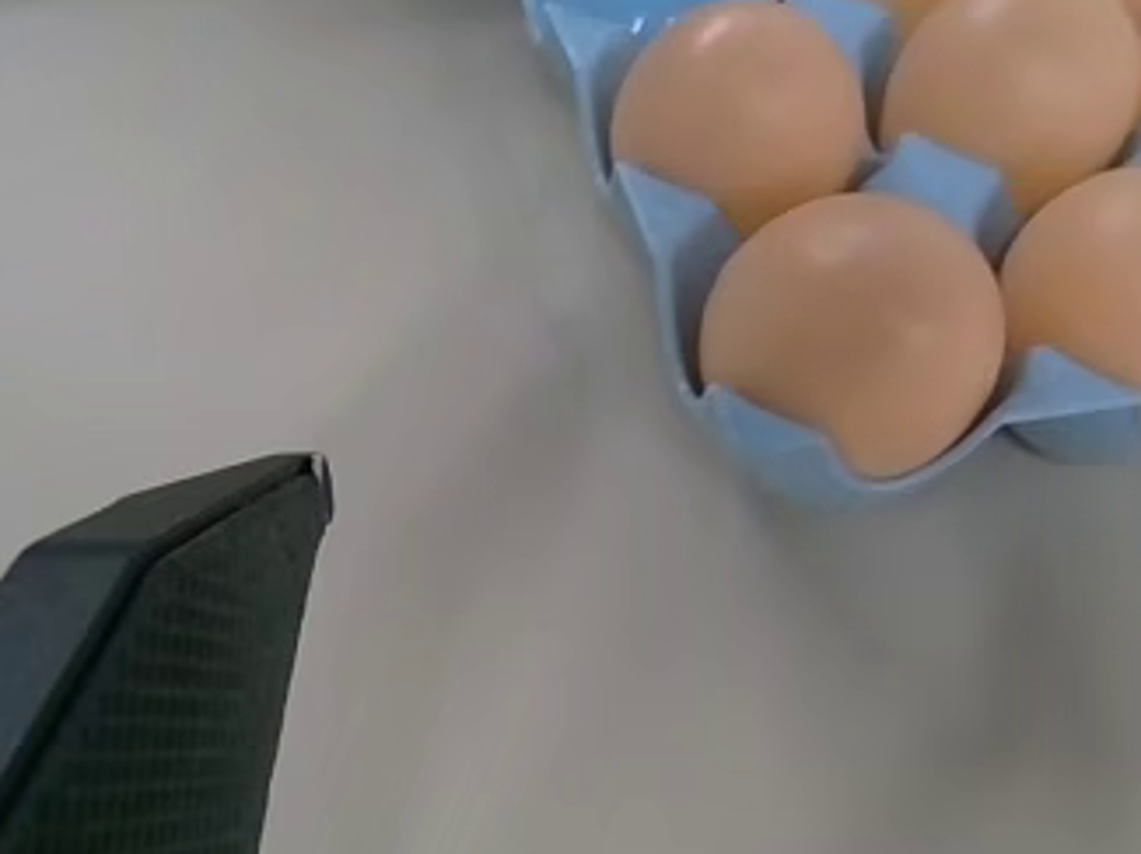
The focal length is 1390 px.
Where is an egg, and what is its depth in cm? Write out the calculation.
Pixel: (855, 323)
Opposite edges: (739, 249), (987, 399)
Span in pixels = √((987 - 739)² + (399 - 249)²) = 290 px
Actual span ≈ 4.0 cm
Distance from the camera = focal length × actual span / span in pixels = 1390 × 4.0 / 290 = 19.2 cm
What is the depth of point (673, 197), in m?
0.204
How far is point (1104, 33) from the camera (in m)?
0.226
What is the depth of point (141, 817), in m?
0.070
